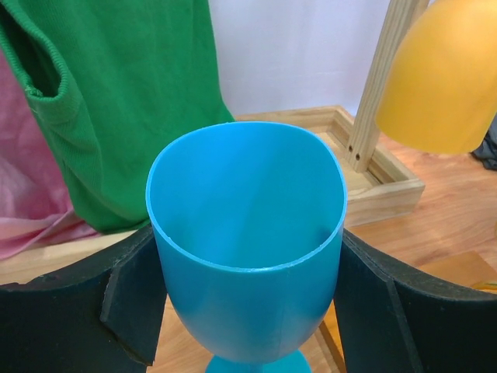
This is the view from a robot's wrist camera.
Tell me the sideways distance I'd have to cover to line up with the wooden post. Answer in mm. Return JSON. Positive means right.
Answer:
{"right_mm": 166}
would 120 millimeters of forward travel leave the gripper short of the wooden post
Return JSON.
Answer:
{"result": true}
